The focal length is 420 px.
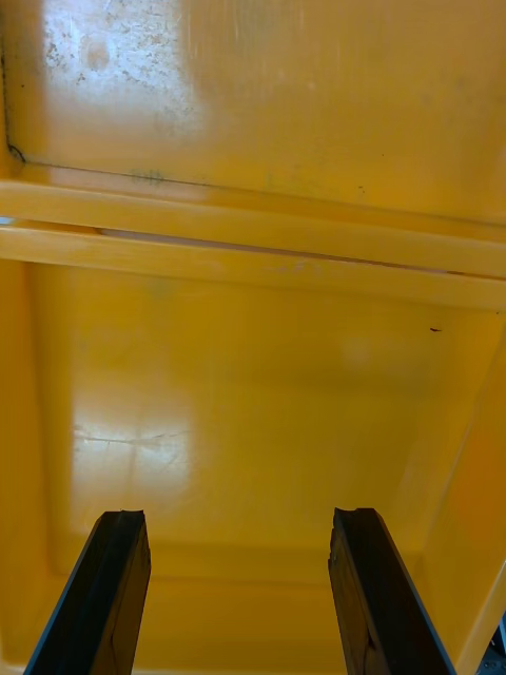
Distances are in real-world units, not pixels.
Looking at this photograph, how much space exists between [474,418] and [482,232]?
13.2 cm

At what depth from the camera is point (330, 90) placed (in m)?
0.214

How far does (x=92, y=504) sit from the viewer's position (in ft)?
1.011

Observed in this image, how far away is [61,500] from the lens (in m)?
0.306

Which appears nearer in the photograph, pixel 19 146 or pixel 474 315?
pixel 19 146

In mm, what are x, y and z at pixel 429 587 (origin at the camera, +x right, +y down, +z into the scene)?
(150, 210, 329)

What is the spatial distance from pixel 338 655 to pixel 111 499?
209mm

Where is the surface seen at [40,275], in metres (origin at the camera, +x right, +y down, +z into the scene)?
(-0.120, -0.031, 0.245)

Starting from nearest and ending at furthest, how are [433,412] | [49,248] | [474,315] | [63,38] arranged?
[49,248]
[63,38]
[474,315]
[433,412]

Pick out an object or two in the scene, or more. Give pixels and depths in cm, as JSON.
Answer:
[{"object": "yellow bin", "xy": [265, 401], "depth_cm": 28.0}]

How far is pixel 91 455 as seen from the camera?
292 mm

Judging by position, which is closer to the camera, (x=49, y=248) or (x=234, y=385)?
(x=49, y=248)

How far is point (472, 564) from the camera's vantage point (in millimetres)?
279

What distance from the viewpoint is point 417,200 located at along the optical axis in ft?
0.773

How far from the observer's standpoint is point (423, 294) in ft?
0.618

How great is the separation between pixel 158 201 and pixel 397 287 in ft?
0.365

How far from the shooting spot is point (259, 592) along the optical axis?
33.8 centimetres

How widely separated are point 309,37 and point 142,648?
0.409 m
